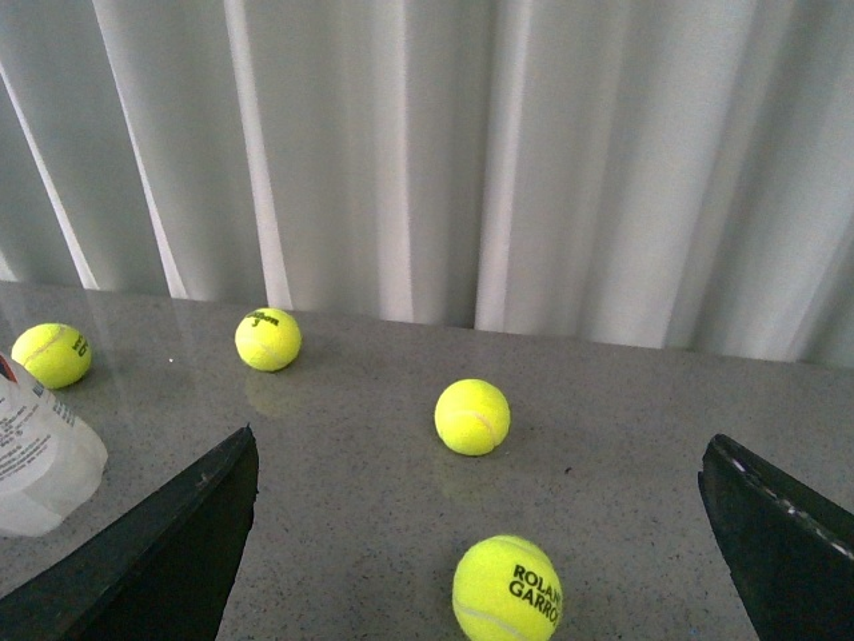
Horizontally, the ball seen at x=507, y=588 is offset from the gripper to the right.
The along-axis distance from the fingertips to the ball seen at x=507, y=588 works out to 0.120 meters.
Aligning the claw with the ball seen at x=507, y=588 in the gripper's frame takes 0.039 meters to the right and 0.223 meters down.
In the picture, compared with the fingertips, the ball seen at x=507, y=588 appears lower.
